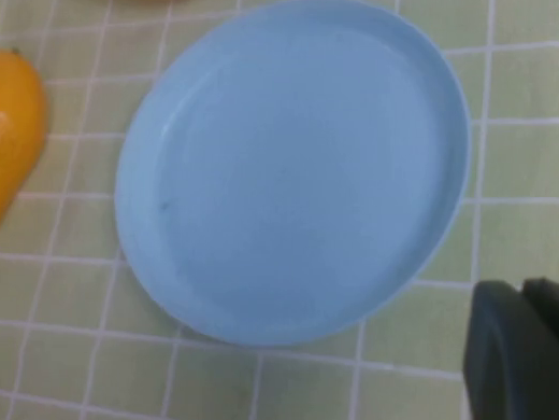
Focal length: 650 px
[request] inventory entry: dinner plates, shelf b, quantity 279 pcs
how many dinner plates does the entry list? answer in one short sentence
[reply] the entry lists 279 pcs.
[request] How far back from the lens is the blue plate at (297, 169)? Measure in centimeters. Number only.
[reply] 34.9
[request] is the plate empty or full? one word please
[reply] empty
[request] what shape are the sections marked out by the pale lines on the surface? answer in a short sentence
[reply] they're roughly square.
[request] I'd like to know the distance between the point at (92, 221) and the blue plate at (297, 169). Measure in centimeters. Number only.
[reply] 12.8
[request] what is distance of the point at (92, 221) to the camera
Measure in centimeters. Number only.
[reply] 38.6
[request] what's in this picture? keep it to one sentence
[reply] a light blue plate sits on a green surface with a grid of pale lines, with a shiny orange-yellow object at the left edge and a dark gripper at the lower right.
